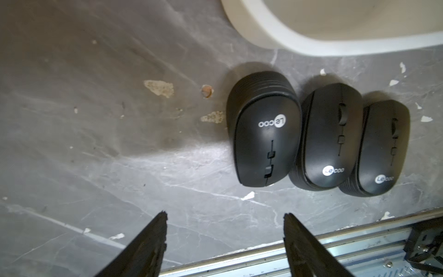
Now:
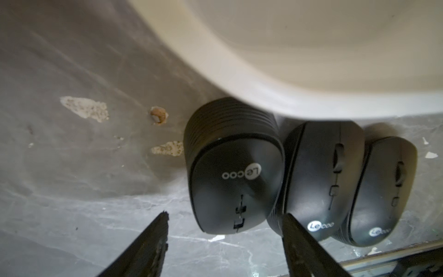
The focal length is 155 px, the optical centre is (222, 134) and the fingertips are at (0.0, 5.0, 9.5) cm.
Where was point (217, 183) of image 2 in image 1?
[255, 130]
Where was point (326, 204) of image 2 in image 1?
[336, 151]
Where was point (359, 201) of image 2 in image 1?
[364, 153]
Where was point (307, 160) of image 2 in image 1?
[318, 116]
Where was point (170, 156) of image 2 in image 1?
[214, 123]
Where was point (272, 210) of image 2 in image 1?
[293, 163]
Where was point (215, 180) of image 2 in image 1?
[254, 128]
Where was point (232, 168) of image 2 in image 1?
[265, 118]
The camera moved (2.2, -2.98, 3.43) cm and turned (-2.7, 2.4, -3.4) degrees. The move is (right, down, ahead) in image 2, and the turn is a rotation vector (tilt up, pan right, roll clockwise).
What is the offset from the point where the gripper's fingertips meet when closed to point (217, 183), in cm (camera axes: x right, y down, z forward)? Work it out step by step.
Same point in image 1: (255, 130)
Lens distortion: small
With the camera's turn undone = (255, 130) rotated by (2.7, -2.4, 3.4) degrees = (249, 125)
Parallax in y = 125 - 183 = -58 px
Pixels from centre = 125 - 134 = -9 px
Depth = (focal length * move down - pixels from centre * move ahead) / parallax = (155 * (-2.98) - (-9) * 3.43) / (-58) = (-461.9 - (-30.87)) / (-58) = -431.03 / (-58) = 7.4 cm
Right of the camera: about -0.3 cm
Down from the camera: about 2.2 cm
From the fingertips = (right, down, depth) - fingertips = (-0.3, 2.2, 7.4) - (0.0, 5.0, 9.5) = (-0.3, -2.8, -2.1) cm
Would closing now pinch that exact spot? no
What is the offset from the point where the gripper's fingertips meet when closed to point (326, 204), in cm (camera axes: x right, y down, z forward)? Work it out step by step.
Same point in image 1: (336, 151)
Lens distortion: small
With the camera's turn undone = (336, 151) rotated by (2.7, -2.4, 3.4) degrees = (325, 150)
Parallax in y = 150 - 204 = -54 px
Pixels from centre = 150 - 134 = 16 px
Depth = (focal length * move down - pixels from centre * move ahead) / parallax = (155 * (-2.98) - 16 * 3.43) / (-54) = (-461.9 - 54.88) / (-54) = -516.78 / (-54) = 9.6 cm
Right of the camera: about 6.4 cm
Down from the camera: about 4.1 cm
From the fingertips = (right, down, depth) - fingertips = (6.4, 4.1, 9.6) - (0.0, 5.0, 9.5) = (6.4, -0.9, 0.1) cm
Would closing now pinch that exact spot? no
